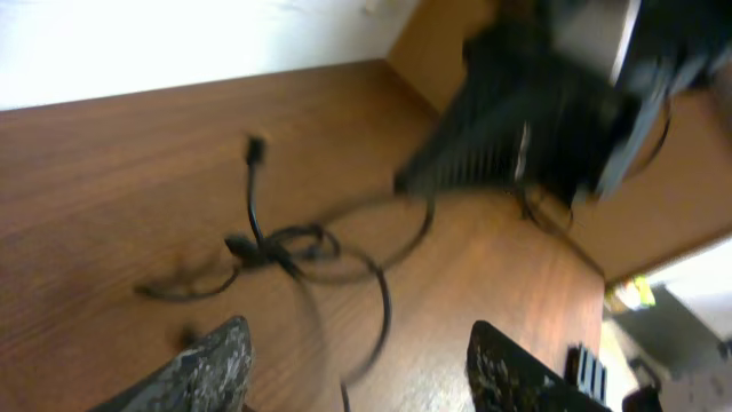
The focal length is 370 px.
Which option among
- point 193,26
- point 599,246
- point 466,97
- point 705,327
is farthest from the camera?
point 705,327

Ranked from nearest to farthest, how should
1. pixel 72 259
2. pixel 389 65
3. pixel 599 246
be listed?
pixel 72 259, pixel 599 246, pixel 389 65

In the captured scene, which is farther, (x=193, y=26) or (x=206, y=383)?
(x=193, y=26)

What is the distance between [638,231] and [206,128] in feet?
3.042

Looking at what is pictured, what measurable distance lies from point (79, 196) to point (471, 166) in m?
0.406

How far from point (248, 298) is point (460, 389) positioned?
296mm

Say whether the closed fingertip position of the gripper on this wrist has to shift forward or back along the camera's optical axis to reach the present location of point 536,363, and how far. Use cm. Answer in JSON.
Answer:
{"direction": "back", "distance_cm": 2.4}

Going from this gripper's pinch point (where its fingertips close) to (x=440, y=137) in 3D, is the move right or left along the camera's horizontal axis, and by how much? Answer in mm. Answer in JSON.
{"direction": "right", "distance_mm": 36}

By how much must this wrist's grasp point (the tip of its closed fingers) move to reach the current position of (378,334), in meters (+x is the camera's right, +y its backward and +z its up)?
(0.015, -0.374, -0.128)

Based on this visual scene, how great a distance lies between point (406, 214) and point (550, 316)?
333 millimetres

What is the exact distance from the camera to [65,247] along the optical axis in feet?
1.149

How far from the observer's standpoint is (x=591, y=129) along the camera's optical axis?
17.6 cm

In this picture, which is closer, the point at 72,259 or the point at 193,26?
the point at 72,259

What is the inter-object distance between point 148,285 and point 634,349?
10.267 ft

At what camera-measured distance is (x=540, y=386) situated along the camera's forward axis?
2.49 inches

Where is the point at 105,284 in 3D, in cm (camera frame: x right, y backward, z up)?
(-24.7, -34.9, -7.4)

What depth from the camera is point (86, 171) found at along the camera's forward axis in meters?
0.407

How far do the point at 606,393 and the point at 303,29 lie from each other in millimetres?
815

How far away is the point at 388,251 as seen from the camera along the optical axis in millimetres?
572

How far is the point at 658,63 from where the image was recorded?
0.183 meters

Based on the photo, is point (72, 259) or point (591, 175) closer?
point (591, 175)

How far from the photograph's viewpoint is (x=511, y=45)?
180 millimetres

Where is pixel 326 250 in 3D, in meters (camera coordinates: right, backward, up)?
(-0.055, -0.511, -0.059)

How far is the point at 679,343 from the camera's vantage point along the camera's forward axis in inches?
94.92

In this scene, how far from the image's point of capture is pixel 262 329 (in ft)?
1.309

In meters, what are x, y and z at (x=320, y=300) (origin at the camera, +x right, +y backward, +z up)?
(-0.057, -0.458, -0.115)

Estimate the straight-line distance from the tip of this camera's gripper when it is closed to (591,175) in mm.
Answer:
150
